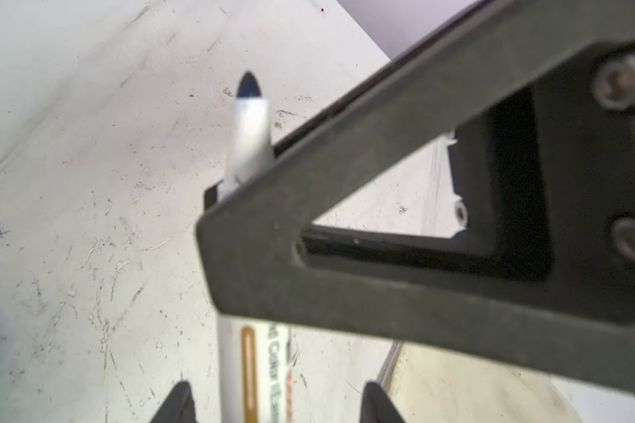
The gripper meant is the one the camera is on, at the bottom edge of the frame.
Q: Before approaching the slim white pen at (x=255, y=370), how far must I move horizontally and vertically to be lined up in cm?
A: left 0.5 centimetres, then up 2.9 centimetres
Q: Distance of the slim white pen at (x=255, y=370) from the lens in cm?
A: 6.9 centimetres
